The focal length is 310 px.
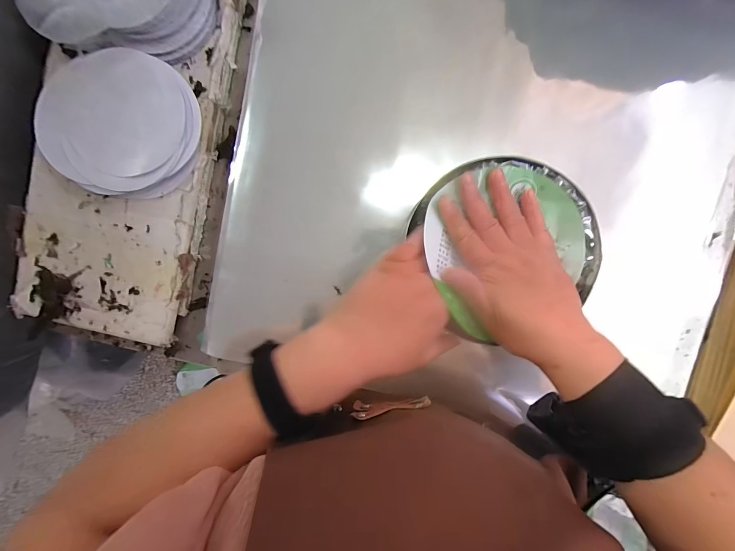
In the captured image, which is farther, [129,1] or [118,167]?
[118,167]

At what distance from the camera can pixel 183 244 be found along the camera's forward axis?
0.337 metres

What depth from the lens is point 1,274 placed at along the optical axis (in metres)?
0.338

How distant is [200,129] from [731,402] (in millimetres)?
611

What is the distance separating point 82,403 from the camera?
1.142 metres

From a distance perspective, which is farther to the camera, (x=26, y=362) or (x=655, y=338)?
(x=26, y=362)

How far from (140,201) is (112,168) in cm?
3.8

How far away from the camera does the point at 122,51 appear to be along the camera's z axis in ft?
1.014

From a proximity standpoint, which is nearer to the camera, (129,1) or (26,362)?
(129,1)

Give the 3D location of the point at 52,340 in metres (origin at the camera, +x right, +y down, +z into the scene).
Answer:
(-0.472, 0.098, 0.471)

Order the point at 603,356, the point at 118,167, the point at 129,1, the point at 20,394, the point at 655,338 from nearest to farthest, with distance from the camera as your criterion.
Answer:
1. the point at 603,356
2. the point at 129,1
3. the point at 118,167
4. the point at 655,338
5. the point at 20,394

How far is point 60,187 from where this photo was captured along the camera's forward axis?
32.8 centimetres

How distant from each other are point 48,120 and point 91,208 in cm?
9.4

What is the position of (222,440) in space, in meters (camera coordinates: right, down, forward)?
(-0.094, 0.107, 0.204)

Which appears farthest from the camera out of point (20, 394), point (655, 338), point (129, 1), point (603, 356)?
point (20, 394)

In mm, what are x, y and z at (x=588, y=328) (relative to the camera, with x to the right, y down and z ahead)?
(175, 42, 247)

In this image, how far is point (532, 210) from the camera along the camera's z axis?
0.272 m

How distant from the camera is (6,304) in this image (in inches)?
13.46

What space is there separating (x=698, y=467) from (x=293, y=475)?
0.814 feet

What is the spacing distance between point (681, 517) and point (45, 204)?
0.600 meters

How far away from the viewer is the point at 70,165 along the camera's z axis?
31.7 cm

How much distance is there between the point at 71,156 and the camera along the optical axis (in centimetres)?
31.6

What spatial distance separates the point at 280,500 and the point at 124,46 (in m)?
0.417
